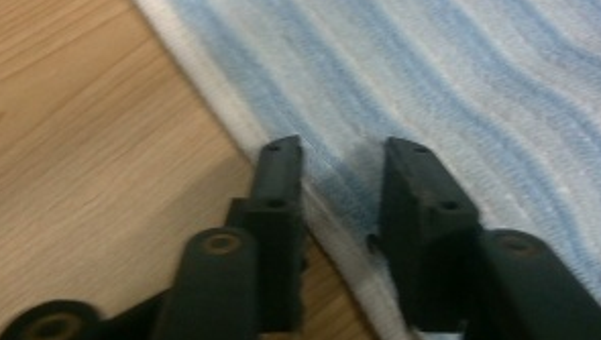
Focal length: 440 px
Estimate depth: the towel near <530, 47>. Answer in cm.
The distance between the lens and the towel near <530, 47> is 13.1 cm.
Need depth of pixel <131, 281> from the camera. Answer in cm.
The range from the camera to pixel <131, 281> is 10.8 cm.
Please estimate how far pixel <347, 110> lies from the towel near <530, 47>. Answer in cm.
distance from pixel <347, 110> to the towel near <530, 47> is roughly 6.0 cm
